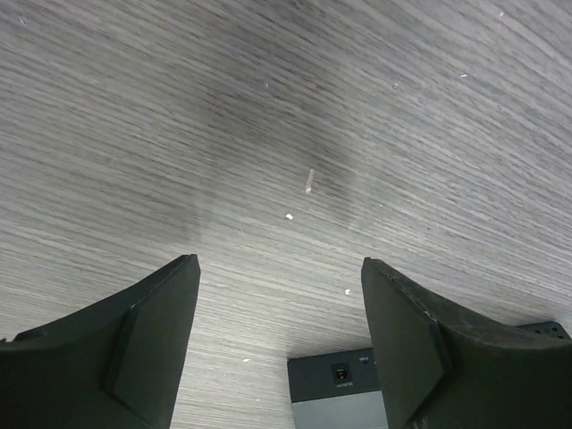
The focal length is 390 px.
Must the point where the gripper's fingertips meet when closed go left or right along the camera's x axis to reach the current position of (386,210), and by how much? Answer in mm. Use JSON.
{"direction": "right", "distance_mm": 45}

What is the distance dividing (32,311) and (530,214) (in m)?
0.23

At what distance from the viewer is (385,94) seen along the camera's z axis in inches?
5.06

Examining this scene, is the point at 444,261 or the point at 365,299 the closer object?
the point at 365,299

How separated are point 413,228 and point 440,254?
24mm

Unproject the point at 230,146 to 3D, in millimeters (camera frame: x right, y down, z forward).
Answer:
(-19, -24, 135)

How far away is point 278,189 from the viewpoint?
14.8cm

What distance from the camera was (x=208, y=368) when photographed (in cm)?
21.7

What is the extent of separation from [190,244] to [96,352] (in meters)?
0.09

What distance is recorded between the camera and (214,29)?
11.1 cm

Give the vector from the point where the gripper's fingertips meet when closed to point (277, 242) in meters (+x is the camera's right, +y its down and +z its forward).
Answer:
(0.000, -0.007, 0.015)

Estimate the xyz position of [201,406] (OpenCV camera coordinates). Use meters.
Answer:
(-0.053, 0.121, 0.242)

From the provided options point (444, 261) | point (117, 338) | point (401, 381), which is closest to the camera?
point (117, 338)

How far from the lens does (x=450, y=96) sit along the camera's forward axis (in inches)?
5.16

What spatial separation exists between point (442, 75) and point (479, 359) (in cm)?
9.8

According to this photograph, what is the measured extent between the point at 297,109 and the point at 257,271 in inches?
3.04

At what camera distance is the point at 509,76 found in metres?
0.13

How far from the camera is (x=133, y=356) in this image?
8.5 cm

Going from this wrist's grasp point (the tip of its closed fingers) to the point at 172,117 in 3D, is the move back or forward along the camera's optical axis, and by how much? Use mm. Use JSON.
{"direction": "back", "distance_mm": 23}

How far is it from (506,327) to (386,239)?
0.298ft

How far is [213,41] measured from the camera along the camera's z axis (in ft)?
0.37

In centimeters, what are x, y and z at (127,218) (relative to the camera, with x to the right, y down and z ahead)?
(-6.1, 0.2, 14.9)

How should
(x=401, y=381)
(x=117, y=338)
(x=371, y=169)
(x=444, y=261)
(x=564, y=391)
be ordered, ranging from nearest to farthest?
1. (x=564, y=391)
2. (x=117, y=338)
3. (x=401, y=381)
4. (x=371, y=169)
5. (x=444, y=261)

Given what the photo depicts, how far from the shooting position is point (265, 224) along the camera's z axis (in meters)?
0.16

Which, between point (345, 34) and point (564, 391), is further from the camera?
point (345, 34)

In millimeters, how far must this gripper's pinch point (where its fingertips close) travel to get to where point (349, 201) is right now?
37

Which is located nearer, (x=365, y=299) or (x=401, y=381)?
(x=401, y=381)
